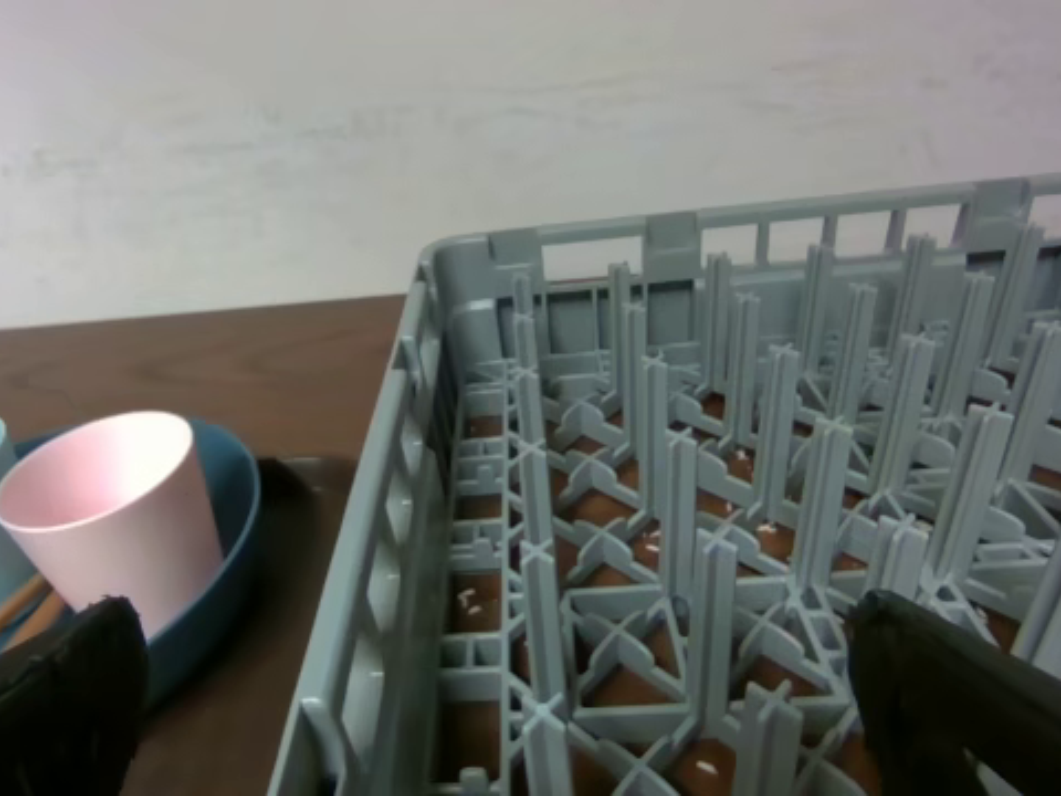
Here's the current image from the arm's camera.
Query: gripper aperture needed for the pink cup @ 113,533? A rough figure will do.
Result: Close to 3 inches.
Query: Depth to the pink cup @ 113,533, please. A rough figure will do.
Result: I'd say 10 inches.
